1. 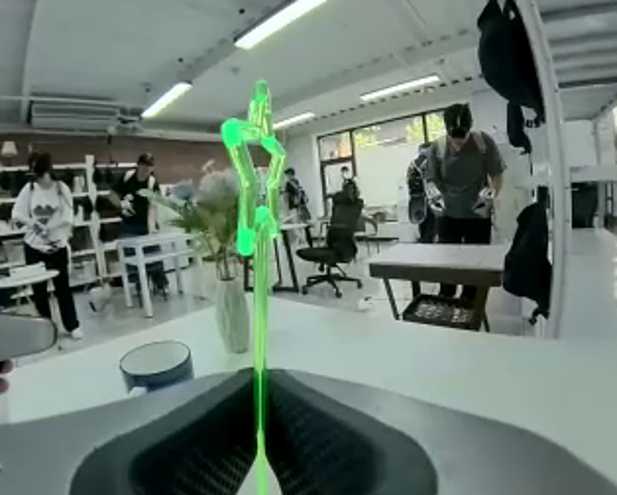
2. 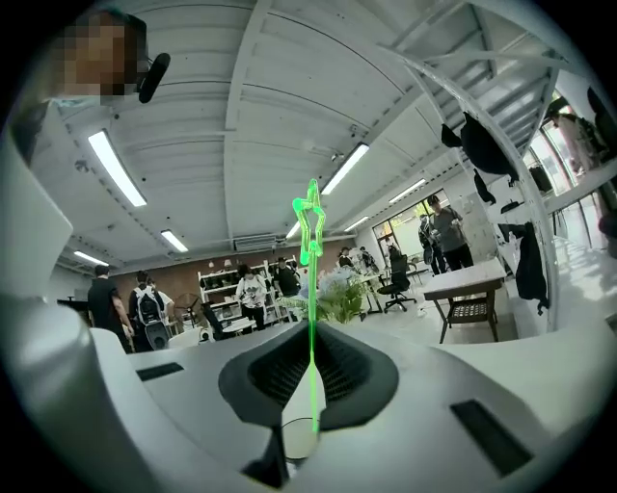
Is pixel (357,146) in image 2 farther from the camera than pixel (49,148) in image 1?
No
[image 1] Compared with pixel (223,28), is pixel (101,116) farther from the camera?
Yes
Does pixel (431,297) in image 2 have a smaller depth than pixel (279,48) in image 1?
Yes
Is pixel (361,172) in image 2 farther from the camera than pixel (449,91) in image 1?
No
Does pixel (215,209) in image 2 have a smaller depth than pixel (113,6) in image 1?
No
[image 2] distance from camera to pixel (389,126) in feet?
7.7
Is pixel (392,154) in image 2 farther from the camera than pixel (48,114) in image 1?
No
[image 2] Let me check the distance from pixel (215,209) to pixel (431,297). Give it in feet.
16.9
